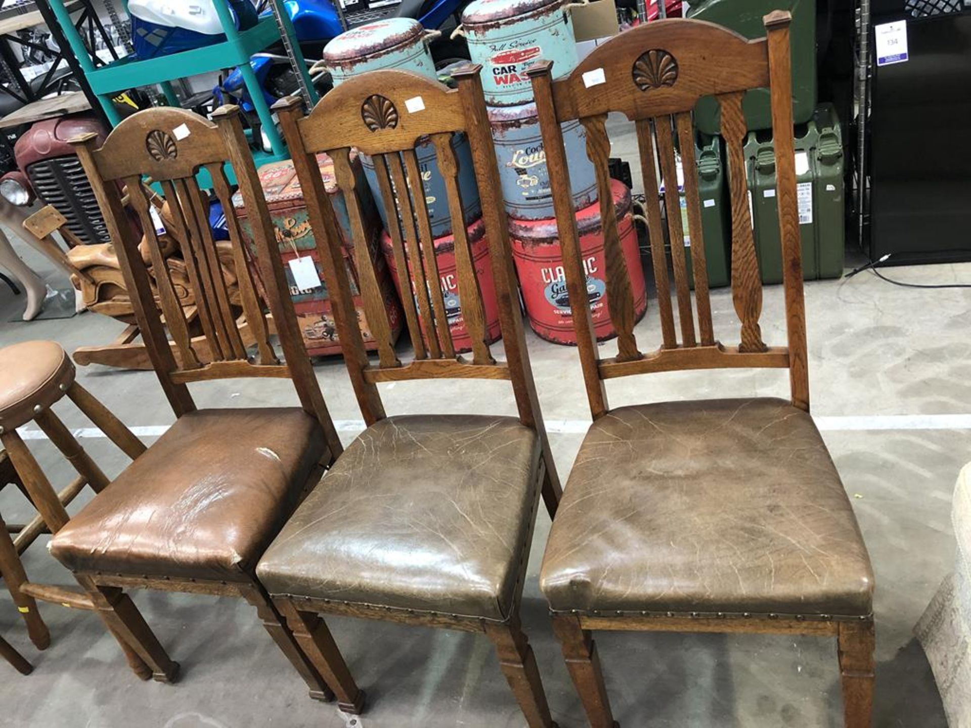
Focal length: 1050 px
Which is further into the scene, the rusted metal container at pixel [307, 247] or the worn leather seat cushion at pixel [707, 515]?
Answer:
The rusted metal container sits farther back.
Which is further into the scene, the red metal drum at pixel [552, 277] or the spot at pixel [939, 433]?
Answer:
The red metal drum at pixel [552, 277] sits farther back.
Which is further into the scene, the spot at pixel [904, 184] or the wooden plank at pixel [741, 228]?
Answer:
The spot at pixel [904, 184] sits farther back.
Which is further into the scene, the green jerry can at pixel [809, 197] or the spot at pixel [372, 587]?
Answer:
The green jerry can at pixel [809, 197] sits farther back.
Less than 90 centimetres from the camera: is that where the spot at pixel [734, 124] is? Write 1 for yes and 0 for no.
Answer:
0
